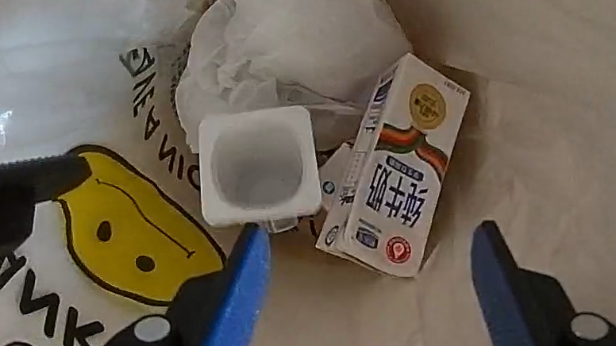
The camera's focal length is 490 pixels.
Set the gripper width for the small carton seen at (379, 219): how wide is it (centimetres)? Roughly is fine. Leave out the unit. 5
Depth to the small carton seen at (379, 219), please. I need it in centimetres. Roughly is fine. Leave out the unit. 25
